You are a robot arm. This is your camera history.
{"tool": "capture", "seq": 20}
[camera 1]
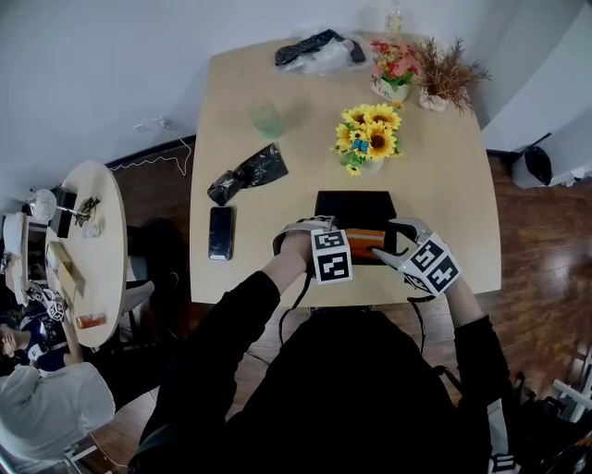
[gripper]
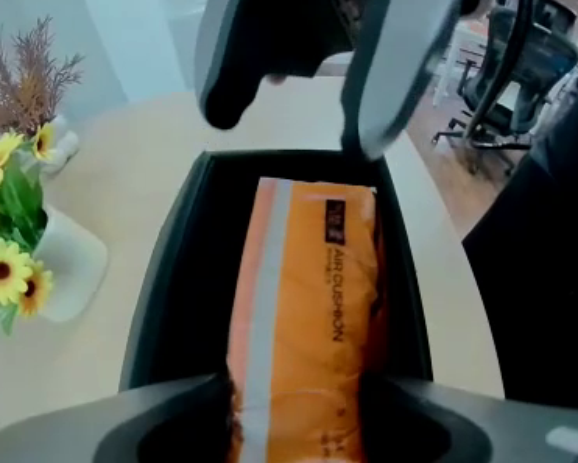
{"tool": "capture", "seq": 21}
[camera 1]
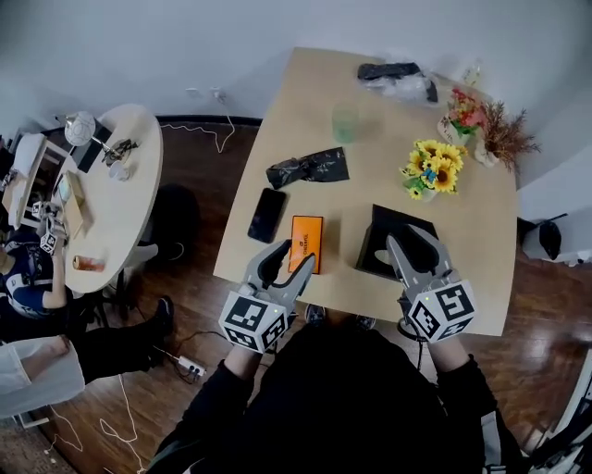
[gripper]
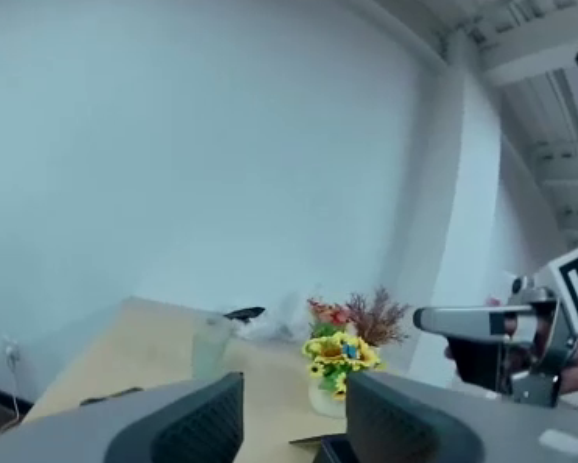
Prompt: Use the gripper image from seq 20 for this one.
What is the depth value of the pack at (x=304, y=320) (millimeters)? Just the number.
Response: 96

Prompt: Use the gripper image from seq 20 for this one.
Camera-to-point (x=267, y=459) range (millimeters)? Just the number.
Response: 65

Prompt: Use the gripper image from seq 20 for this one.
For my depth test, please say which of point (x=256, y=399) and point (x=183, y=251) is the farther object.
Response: point (x=183, y=251)

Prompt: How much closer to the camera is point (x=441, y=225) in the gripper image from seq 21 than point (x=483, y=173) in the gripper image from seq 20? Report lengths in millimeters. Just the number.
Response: 257

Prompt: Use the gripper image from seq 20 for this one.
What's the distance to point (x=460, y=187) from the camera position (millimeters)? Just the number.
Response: 1227

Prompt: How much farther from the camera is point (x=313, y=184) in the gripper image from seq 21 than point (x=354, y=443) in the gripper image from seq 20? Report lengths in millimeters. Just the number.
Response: 983

